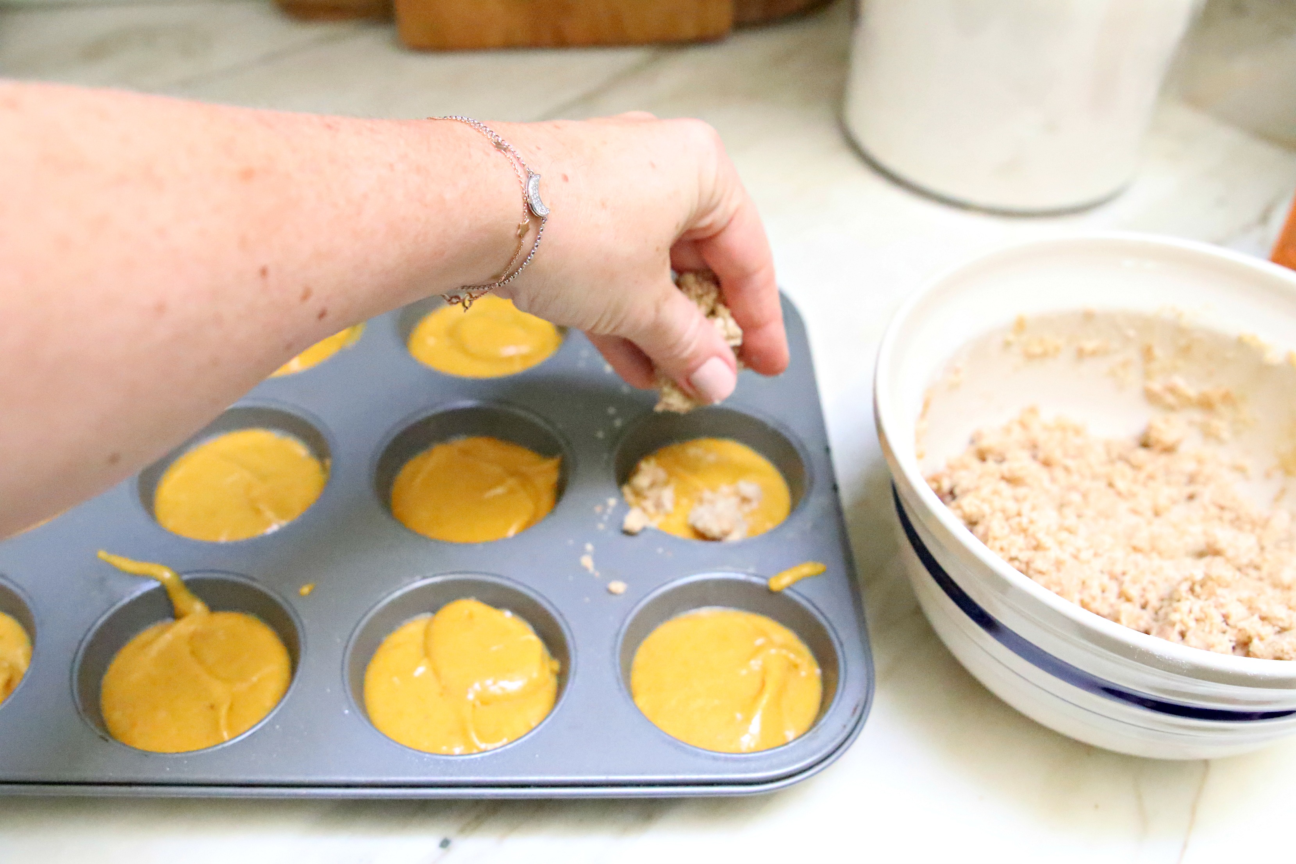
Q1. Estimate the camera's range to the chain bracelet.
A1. The chain bracelet sits about 39.2 centimetres away.

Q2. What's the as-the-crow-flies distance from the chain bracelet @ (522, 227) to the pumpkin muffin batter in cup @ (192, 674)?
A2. About 20.3 centimetres apart.

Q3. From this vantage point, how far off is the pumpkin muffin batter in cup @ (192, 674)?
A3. Somewhere near 45.8 centimetres.

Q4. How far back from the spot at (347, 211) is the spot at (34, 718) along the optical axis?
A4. by 7.5 centimetres

